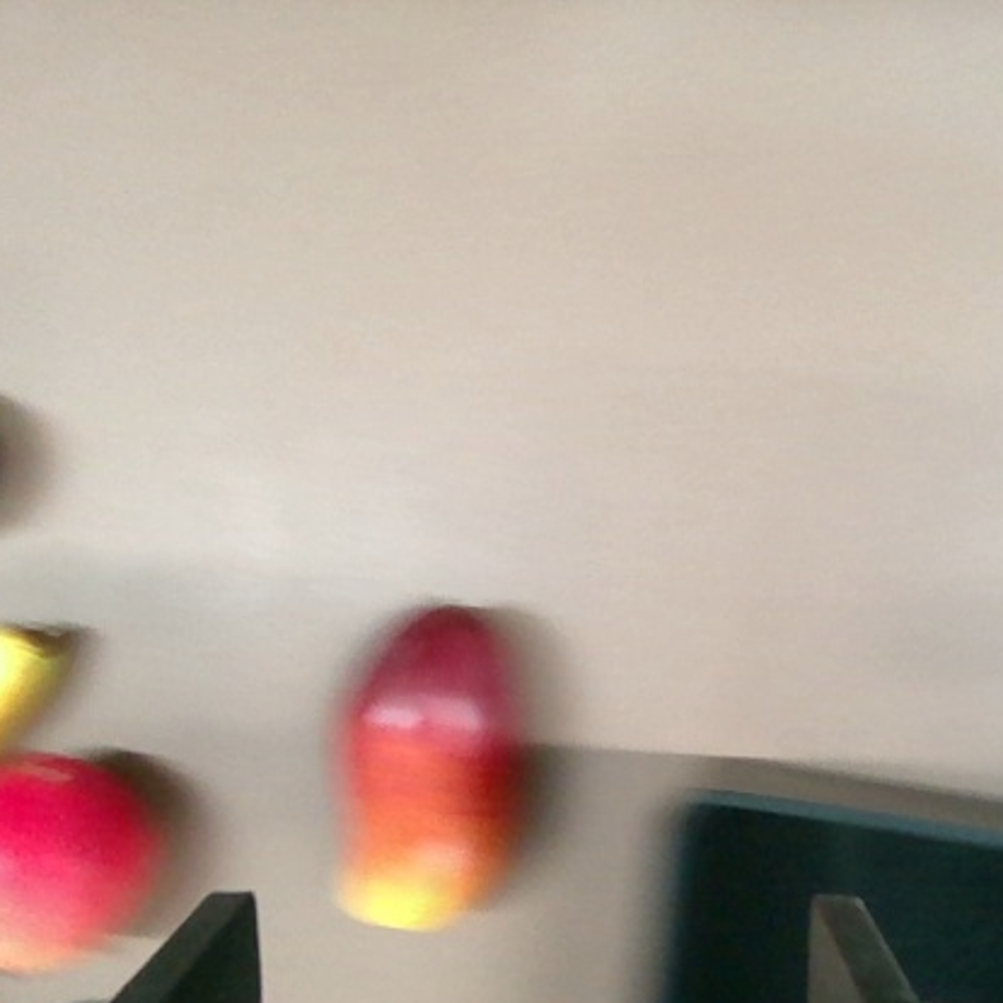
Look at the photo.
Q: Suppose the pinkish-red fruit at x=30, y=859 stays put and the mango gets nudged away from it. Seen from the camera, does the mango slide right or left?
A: Right.
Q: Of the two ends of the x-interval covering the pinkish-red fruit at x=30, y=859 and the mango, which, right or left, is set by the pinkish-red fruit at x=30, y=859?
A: Left.
